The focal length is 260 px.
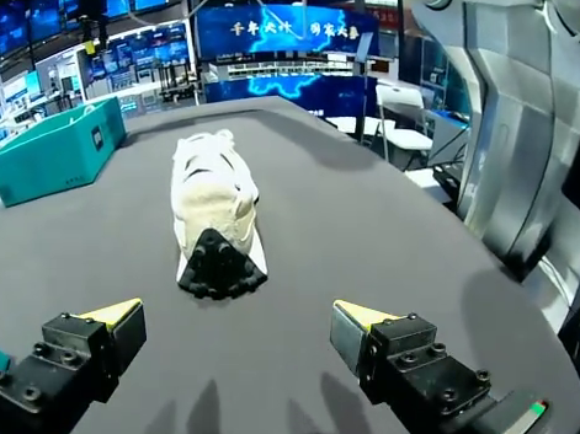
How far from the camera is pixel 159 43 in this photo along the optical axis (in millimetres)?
4064

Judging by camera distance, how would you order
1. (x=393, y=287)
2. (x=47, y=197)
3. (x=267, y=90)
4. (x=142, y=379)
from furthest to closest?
(x=267, y=90), (x=47, y=197), (x=393, y=287), (x=142, y=379)

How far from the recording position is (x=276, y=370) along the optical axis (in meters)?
0.183

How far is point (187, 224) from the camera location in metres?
0.200

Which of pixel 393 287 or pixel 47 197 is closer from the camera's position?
pixel 393 287

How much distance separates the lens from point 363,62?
2204 mm

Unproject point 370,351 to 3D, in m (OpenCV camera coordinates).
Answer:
(0.029, 0.046, 0.080)

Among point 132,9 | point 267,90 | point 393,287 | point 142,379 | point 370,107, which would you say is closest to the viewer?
point 142,379

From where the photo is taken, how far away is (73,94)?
373.9cm

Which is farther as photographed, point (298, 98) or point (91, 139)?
point (298, 98)

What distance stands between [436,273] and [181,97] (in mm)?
5655

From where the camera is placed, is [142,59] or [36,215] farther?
[142,59]

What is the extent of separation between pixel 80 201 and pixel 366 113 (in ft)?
9.630

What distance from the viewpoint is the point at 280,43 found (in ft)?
6.779

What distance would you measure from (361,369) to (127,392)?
0.625 ft

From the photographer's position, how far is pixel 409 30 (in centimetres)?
289.0

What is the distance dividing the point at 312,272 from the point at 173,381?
0.569 ft

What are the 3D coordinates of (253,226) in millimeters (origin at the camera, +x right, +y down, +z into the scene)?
(-35, 9, 245)

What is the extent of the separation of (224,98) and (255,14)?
900 millimetres

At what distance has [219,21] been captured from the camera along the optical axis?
1757 mm

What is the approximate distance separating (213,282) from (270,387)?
0.110 meters

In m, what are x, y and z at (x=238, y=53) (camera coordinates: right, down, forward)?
(-0.425, -1.509, 2.024)

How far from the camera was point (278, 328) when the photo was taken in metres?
0.216
